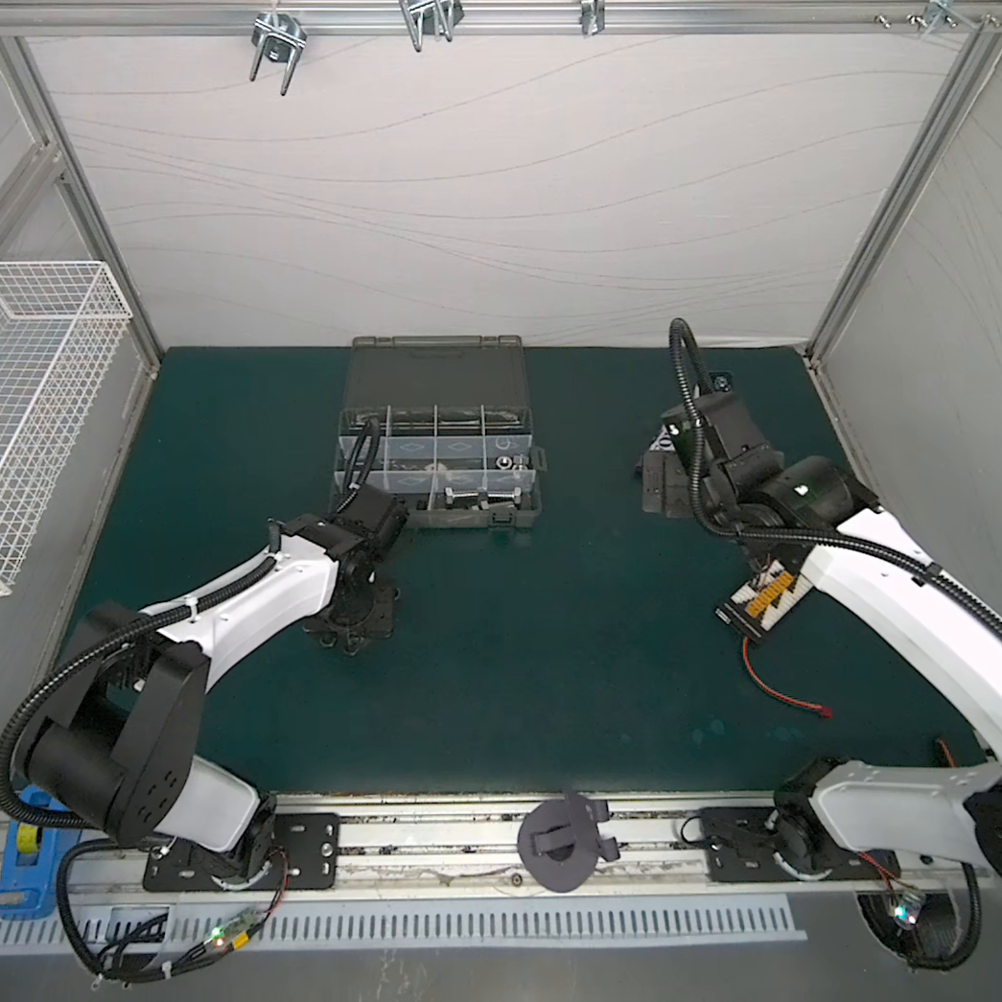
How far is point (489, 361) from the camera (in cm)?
125.1
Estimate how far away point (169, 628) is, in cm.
47.2
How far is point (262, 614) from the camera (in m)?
0.533
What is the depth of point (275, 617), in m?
0.563
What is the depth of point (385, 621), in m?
0.799
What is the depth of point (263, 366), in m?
1.253
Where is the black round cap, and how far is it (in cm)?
(560, 842), 74.0 cm
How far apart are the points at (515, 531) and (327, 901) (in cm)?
49.9
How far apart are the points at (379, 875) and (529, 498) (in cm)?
50.4
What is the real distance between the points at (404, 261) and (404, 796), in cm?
75.6
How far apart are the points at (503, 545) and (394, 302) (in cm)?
45.5
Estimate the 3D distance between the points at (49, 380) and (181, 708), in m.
0.380
